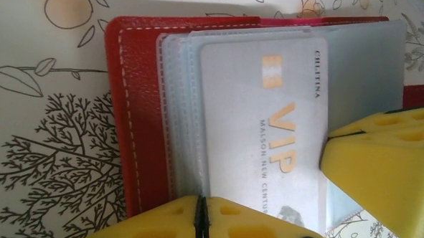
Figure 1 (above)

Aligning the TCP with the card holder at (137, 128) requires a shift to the left.
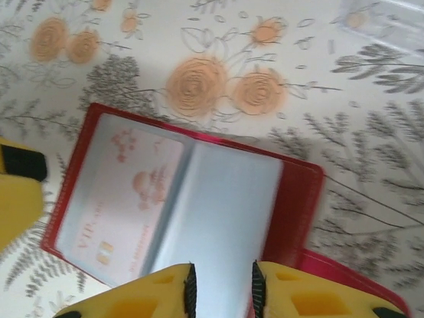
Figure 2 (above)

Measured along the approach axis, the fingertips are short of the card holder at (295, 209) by 2.3 inches.
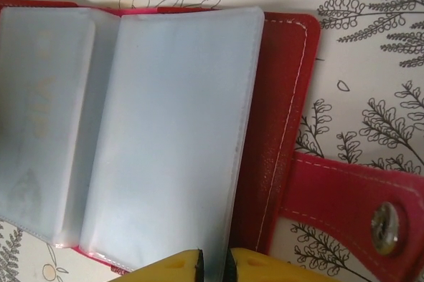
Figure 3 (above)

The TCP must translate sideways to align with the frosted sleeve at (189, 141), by 0.3 inches to the left.
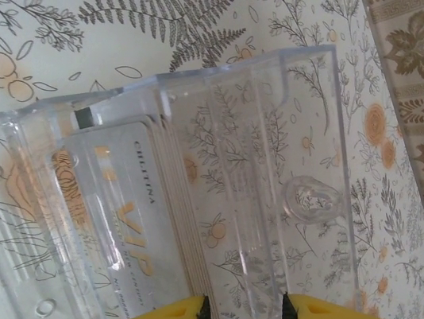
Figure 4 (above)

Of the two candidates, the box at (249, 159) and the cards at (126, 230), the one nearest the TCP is the cards.
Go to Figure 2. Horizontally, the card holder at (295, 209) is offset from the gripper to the right.
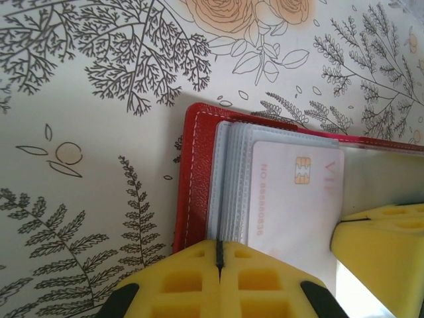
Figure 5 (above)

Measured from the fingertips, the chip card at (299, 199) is 1.6 inches away.
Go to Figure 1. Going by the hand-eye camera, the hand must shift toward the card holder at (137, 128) up.
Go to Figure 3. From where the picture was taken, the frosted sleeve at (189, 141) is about 3.5 inches away.
